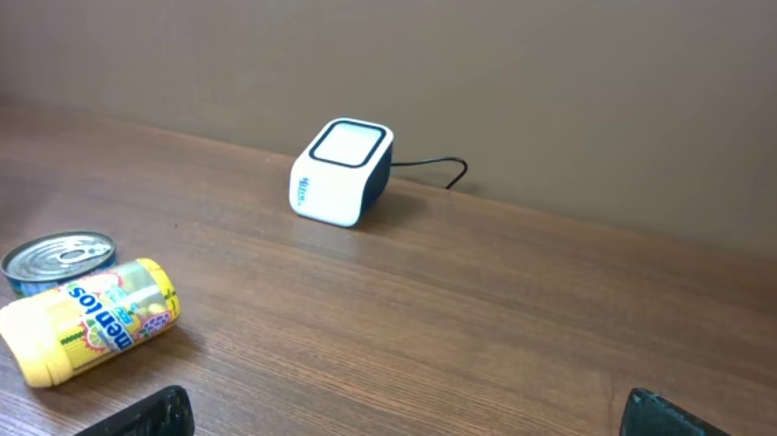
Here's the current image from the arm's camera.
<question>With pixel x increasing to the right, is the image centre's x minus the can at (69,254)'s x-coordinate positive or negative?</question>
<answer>positive</answer>
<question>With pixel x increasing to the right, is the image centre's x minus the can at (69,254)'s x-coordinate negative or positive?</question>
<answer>positive</answer>
